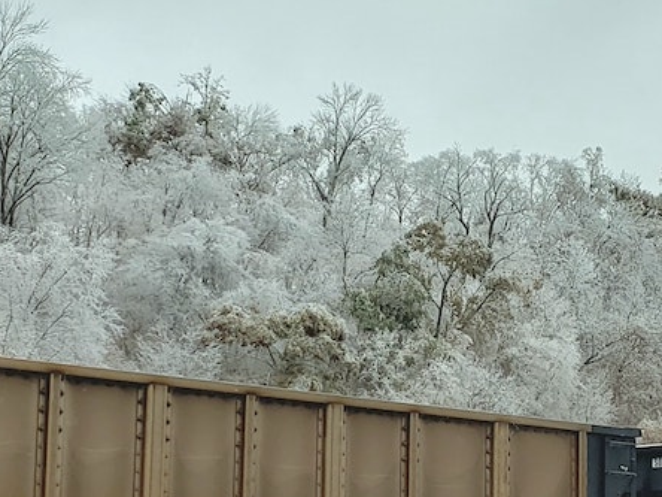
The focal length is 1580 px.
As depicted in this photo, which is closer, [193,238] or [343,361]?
[343,361]

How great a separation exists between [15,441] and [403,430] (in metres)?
3.85

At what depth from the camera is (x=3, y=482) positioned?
41.9ft

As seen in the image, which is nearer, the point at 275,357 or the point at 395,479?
the point at 395,479

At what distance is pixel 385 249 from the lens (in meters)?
64.2

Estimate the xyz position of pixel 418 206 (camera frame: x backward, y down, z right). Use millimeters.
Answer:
(-78857, -2055, 4355)

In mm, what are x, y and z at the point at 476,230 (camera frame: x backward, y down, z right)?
(-76302, -865, 7016)

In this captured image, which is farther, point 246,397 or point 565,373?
point 565,373

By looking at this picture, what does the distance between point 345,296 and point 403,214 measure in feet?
73.4

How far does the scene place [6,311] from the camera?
47656 millimetres

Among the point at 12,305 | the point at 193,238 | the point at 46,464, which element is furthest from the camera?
the point at 193,238

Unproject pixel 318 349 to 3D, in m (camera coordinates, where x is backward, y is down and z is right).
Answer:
(-49.54, 3.16, -0.37)

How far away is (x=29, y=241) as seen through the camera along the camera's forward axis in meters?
56.9

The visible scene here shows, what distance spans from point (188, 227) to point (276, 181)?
1670 centimetres

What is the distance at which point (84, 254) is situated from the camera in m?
51.0

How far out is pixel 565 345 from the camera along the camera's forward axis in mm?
57318

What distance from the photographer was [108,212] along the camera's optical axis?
70819 millimetres

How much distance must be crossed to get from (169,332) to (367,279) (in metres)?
8.08

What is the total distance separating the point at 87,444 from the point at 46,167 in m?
55.6

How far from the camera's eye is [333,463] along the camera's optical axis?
47.3 feet

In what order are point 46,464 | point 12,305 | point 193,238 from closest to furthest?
point 46,464
point 12,305
point 193,238

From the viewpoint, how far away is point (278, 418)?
14253 mm

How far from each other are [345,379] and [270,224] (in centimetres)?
1998
